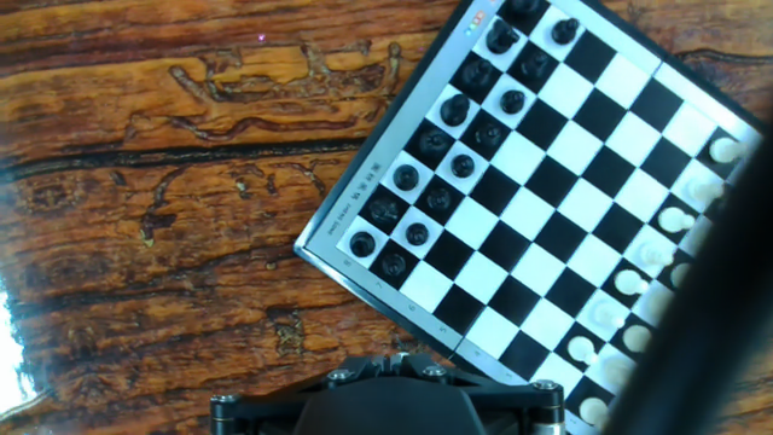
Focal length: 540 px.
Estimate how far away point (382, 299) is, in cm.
31.4
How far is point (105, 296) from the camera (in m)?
0.331
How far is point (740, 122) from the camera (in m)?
0.305
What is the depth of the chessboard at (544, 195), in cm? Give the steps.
Real size ≈ 21.1 cm
Edges: (437, 351), (650, 41)
Apparent size = sqrt((650 - 437)^2 + (351 - 41)^2) = 376 px
Depth = focal length * real size / apparent size = 540 * 21.1 / 376 = 30.3 cm
